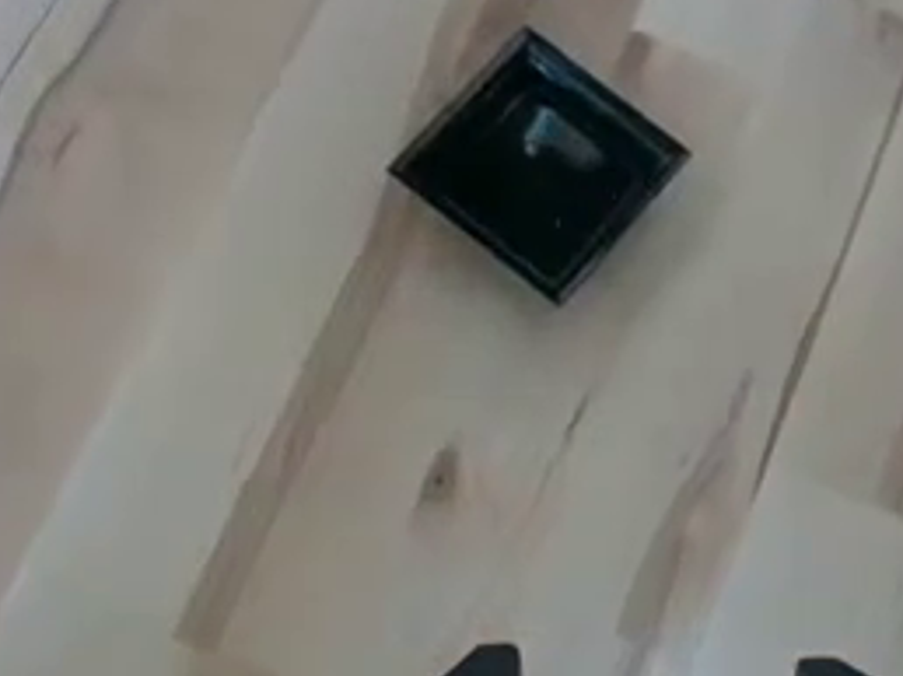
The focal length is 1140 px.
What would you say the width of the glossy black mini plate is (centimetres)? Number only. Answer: 6.2
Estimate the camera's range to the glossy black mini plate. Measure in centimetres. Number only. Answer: 32.4
